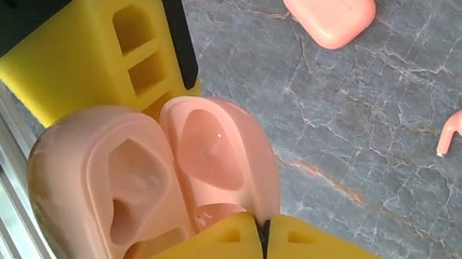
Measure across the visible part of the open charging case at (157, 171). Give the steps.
Physical span ~ 4.9 cm
Edge pixels: (39, 222), (261, 128)
Span in pixels = sqrt((261 - 39)**2 + (222 - 128)**2) = 241 px
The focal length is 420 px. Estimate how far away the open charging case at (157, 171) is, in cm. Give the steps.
Depth = focal length * physical span / span in pixels = 420 * 4.9 / 241 = 8.5 cm
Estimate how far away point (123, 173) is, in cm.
8.2
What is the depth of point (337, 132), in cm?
27.7
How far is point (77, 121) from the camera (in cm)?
8.0
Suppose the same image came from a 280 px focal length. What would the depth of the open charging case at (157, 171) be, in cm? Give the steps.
Depth = focal length * physical span / span in pixels = 280 * 4.9 / 241 = 5.7 cm
